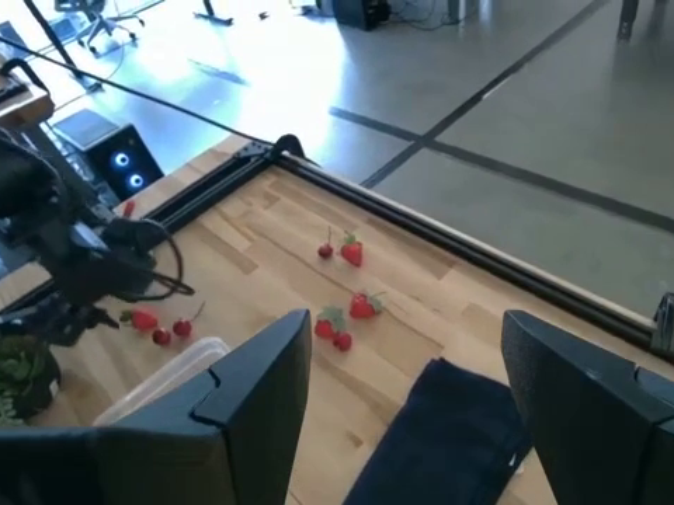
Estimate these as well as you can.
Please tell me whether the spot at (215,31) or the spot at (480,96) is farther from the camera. the spot at (215,31)
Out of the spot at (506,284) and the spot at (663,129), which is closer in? the spot at (506,284)
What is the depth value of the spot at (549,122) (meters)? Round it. roughly 2.2 m
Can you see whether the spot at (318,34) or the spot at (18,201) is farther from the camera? the spot at (318,34)
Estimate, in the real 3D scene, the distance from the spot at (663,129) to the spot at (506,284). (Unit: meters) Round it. roughly 2.0 m
